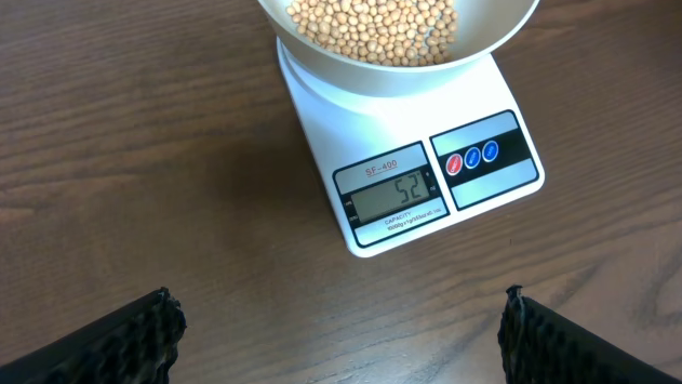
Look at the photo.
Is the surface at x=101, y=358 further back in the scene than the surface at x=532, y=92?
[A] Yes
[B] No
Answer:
B
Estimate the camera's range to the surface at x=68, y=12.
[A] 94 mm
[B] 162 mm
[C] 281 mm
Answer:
C
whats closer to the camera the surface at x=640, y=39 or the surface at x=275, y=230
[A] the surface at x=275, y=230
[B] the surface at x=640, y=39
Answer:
A
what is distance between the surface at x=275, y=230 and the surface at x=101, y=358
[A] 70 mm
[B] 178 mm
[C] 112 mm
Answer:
B
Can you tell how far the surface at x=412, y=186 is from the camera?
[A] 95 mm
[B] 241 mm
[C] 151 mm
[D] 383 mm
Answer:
B
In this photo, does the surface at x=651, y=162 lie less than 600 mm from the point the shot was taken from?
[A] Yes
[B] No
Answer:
A
